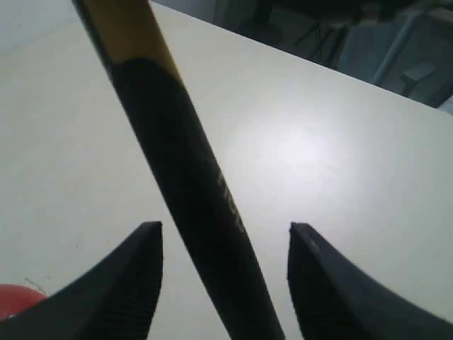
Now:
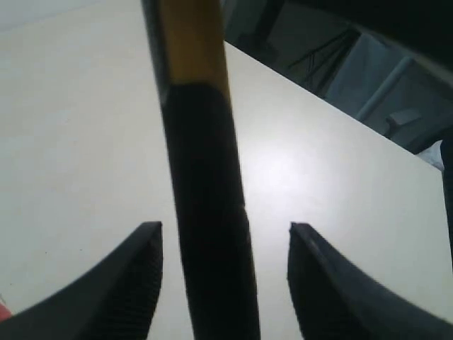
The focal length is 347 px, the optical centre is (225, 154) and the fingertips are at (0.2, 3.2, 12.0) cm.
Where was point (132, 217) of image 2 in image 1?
[148, 211]
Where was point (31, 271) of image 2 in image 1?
[63, 263]
